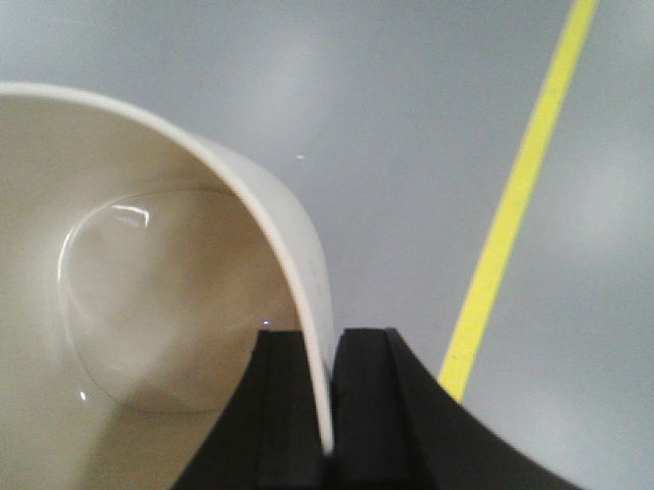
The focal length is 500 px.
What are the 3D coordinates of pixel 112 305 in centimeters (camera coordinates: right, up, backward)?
(-8.5, -3.1, -20.2)

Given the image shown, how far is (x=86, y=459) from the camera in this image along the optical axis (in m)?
0.19

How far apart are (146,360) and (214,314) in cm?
3.3

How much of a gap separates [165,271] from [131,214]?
2.9 cm

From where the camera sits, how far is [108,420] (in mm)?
200

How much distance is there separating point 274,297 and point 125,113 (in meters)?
0.09

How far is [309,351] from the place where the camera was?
0.10 m

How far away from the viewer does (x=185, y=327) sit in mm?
211

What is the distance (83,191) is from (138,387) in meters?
0.09

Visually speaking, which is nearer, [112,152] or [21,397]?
[112,152]

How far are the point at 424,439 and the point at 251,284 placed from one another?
5.07 inches

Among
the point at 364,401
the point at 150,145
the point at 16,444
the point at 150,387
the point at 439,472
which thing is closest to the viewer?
the point at 439,472

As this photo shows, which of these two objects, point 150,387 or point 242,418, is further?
point 150,387

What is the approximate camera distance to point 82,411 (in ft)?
0.65

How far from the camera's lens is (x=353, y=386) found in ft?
0.31

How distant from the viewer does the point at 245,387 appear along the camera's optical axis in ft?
0.30

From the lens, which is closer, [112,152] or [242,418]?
[242,418]

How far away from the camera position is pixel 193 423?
201 millimetres

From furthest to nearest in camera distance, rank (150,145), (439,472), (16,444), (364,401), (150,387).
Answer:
(150,387) > (16,444) > (150,145) > (364,401) > (439,472)

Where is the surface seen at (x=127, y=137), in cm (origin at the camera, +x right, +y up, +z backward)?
(-5.6, 2.6, -14.3)

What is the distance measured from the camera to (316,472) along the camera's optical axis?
77 millimetres

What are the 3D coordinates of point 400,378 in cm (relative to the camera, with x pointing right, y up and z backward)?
(1.4, -2.8, -9.3)

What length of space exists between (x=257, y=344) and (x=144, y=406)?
12.9cm
